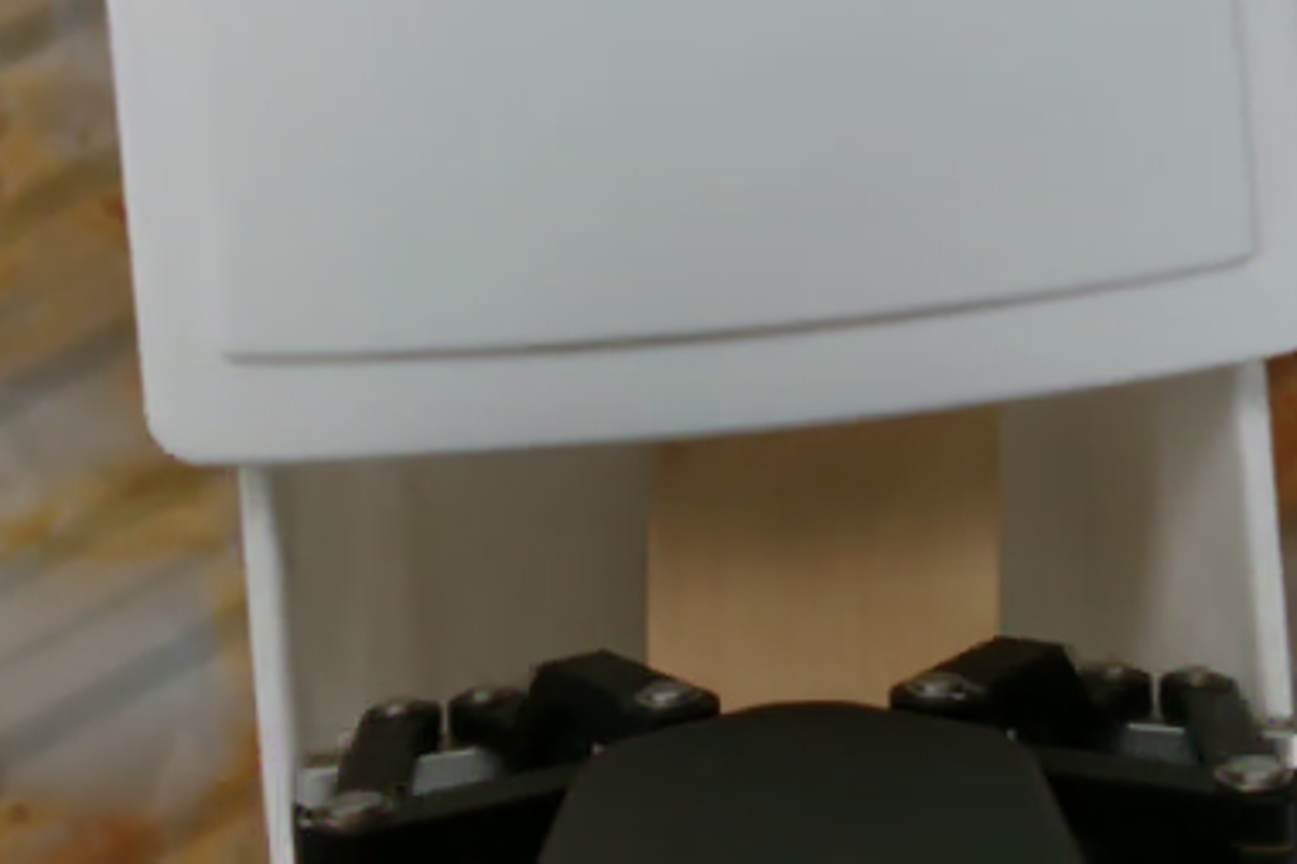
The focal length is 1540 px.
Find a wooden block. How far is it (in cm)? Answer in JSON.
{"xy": [820, 524], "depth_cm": 25.7}
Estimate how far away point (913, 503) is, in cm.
25.9
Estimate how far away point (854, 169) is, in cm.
22.0
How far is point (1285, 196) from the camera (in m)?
0.227
